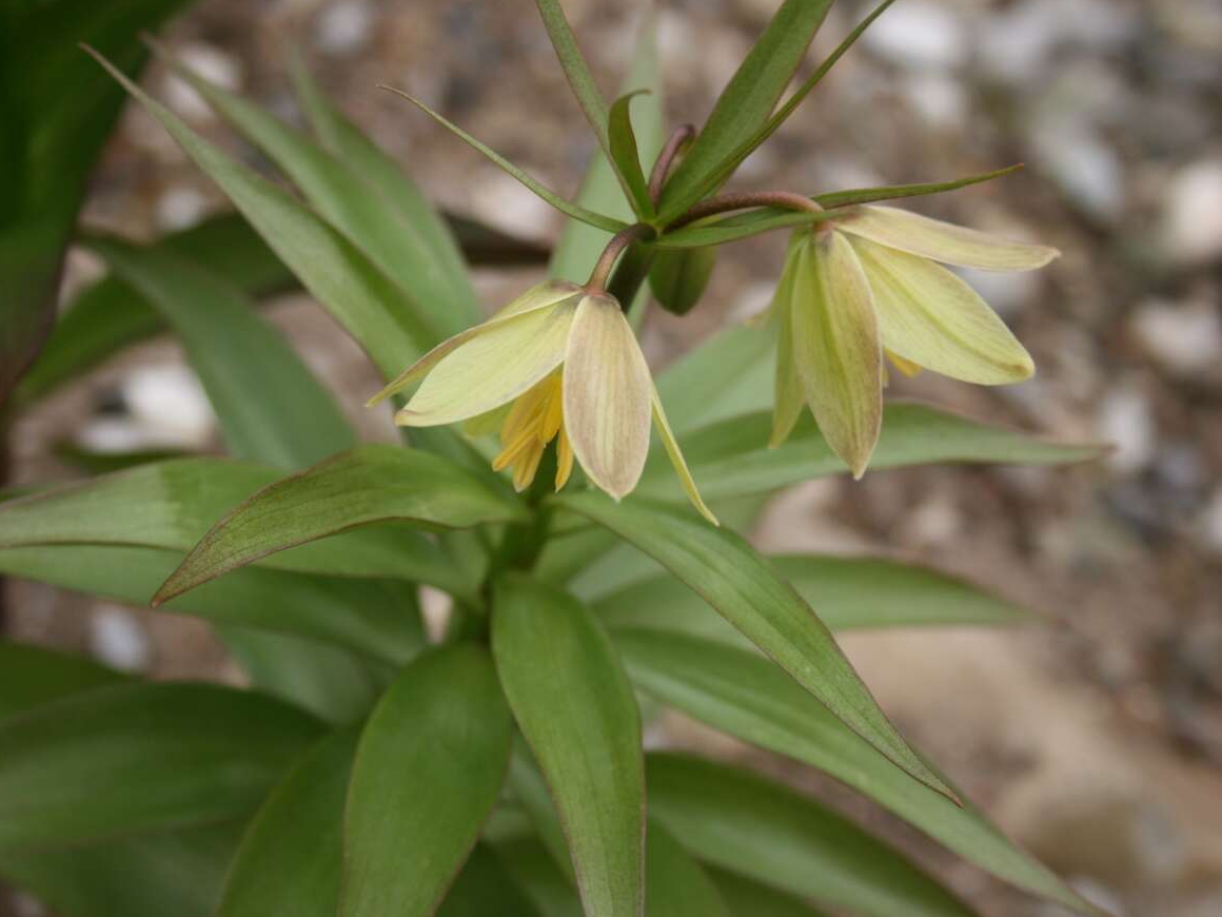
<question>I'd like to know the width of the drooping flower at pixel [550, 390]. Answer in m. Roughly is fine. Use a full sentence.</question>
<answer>The drooping flower at pixel [550, 390] is roughly 0.04 metres across.</answer>
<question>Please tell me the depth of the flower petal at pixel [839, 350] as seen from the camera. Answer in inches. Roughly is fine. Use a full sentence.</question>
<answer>Looking through the camera, the flower petal at pixel [839, 350] is about 14 inches away.</answer>
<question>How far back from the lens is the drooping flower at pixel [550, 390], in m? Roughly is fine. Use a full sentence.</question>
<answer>The drooping flower at pixel [550, 390] lies at roughly 0.36 metres from the camera.</answer>
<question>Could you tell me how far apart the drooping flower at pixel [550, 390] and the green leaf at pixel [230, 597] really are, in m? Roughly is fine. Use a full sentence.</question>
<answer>The drooping flower at pixel [550, 390] and the green leaf at pixel [230, 597] sit about 0.10 metres from each other.</answer>
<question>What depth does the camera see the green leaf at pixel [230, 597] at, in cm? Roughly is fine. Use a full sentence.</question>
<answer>The camera is separated from the green leaf at pixel [230, 597] by 42 centimetres.</answer>
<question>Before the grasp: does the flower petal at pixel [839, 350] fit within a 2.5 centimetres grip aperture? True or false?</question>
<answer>true</answer>
